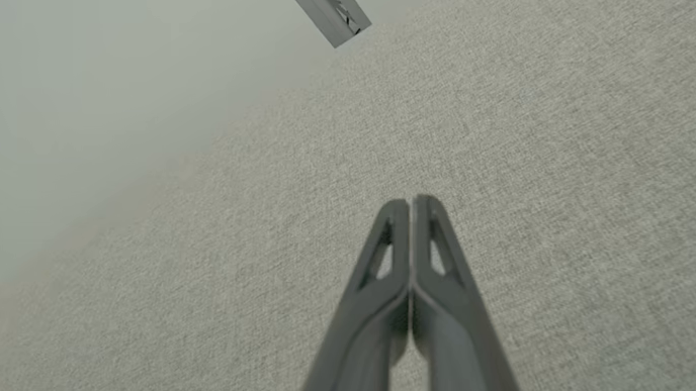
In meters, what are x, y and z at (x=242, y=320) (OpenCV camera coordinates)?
(-0.047, 0.056, 0.241)

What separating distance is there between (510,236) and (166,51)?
0.541 metres

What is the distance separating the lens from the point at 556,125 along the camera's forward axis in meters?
0.195

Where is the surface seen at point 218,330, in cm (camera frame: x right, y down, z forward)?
(-5.9, 6.2, 24.6)

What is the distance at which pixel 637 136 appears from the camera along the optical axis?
171 mm

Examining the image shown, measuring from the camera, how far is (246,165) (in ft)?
1.110

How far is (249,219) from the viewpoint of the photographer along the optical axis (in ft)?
0.947

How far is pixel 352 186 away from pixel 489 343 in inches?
7.20

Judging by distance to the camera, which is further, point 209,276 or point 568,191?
point 209,276

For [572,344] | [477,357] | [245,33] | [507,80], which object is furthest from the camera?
[245,33]

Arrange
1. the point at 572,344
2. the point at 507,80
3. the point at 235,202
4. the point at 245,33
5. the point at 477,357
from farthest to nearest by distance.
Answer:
the point at 245,33
the point at 235,202
the point at 507,80
the point at 572,344
the point at 477,357

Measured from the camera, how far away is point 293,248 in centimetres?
24.9

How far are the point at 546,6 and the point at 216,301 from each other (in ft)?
0.752

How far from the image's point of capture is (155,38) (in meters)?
0.592

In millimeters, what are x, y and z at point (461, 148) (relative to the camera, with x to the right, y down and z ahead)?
(51, -21, 220)

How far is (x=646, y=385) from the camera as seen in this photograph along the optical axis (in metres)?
0.131

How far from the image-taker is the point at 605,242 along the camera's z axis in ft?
0.517

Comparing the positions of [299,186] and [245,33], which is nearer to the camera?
[299,186]

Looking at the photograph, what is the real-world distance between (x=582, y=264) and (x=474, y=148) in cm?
7.4

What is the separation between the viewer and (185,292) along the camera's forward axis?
0.933 ft

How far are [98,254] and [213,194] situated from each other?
12.1 cm

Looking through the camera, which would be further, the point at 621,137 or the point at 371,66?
the point at 371,66

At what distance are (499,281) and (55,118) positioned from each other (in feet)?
2.162
